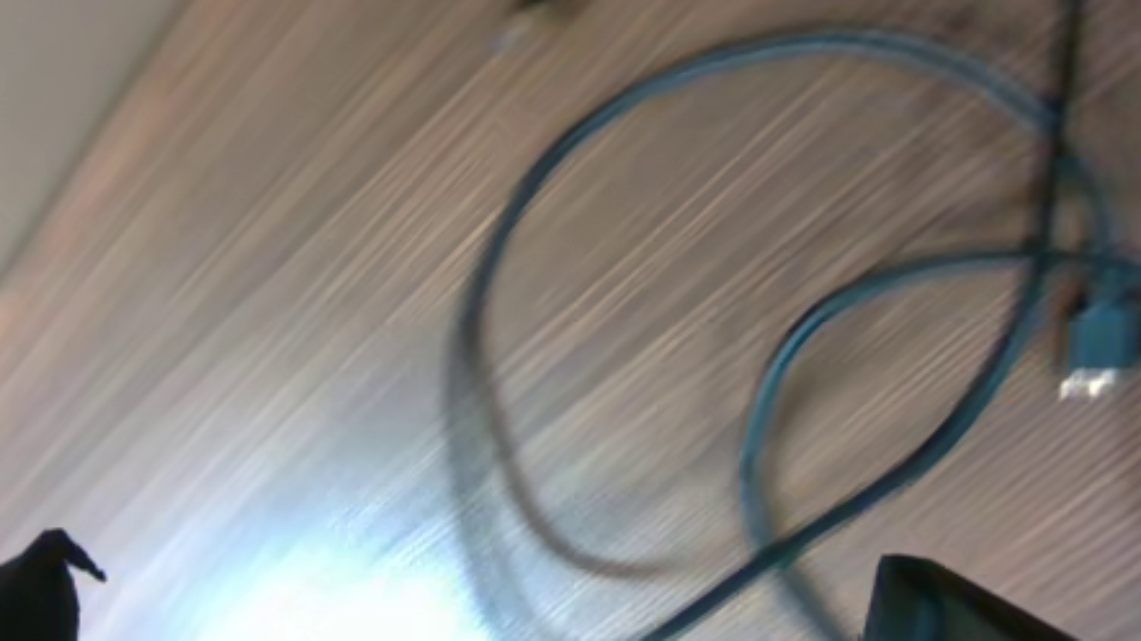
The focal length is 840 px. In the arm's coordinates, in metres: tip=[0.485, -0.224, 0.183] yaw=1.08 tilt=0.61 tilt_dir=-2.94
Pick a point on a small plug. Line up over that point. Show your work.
Small plug: at (1106, 320)
Spot straight below the gripper: (725, 414)
Offset right in the picture ≈ 0.101 m
Offset up in the picture ≈ 0.031 m
Picture right, in the arm's axes = (cos(yaw), sin(yaw)) = (cos(1.08), sin(1.08)) = (0.471, 0.882)
Picture up, in the arm's axes = (-sin(yaw), cos(yaw)) = (-0.882, 0.471)
Move = offset right × picture right + offset up × picture up = 0.101 × (0.471, 0.882) + 0.031 × (-0.882, 0.471) = (0.020, 0.104) m
New position = tip + move = (0.485, -0.224) + (0.020, 0.104) = (0.505, -0.120) m
Distance to move = √(0.020² + 0.104²) = 0.106 m
Lined up before moving (within 0.02 m)? 0.106 ≥ 0.02, so no
